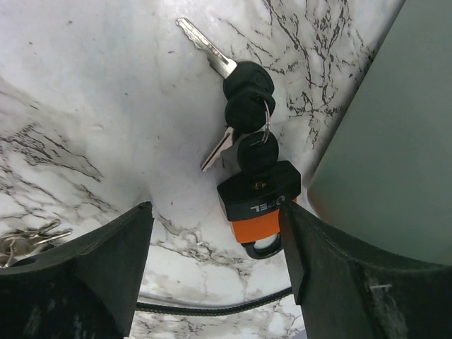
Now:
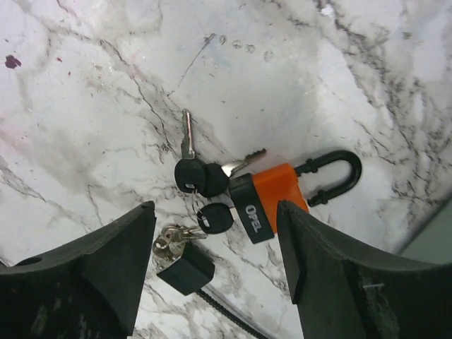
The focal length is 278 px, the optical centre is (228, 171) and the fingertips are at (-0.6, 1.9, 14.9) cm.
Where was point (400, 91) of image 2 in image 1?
out of view
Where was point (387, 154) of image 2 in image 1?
[270, 61]
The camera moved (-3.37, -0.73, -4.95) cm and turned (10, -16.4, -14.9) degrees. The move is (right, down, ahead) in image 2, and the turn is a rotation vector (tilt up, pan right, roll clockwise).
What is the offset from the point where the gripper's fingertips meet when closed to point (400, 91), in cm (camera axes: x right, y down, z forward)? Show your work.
Match in image 1: out of view, so can't triangulate
Depth by eye ≈ 16.1 cm
Right of the camera ≈ 10.1 cm
Down from the camera ≈ -4.7 cm
From the fingertips = (right, down, depth) - fingertips = (10.1, -4.7, 16.1) - (-0.6, 1.9, 14.9) = (10.7, -6.6, 1.2) cm
Would the fingertips close on that exact spot? no
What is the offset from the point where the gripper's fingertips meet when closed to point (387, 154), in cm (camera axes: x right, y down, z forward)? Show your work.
Match in image 1: (270, 61)
Lens distortion: small
Without the rotation = (270, 61) rotated by (-10, 16.4, 14.9) degrees = (375, 131)
Shift in y = 131 - 154 = -23 px
Pixels from centre = 131 - 171 = -40 px
Depth = (focal length × move down - pixels from centre × move ahead) / shift = (278 × (-0.73) - (-40) × (-4.95)) / (-23) = (-202.94 - 198) / (-23) = -400.94 / (-23) = 17.4 cm
Right of the camera ≈ 10.1 cm
Down from the camera ≈ -1.1 cm
From the fingertips = (right, down, depth) - fingertips = (10.1, -1.1, 17.4) - (-0.6, 1.9, 14.9) = (10.7, -3.0, 2.5) cm
Would the fingertips close on that exact spot? no
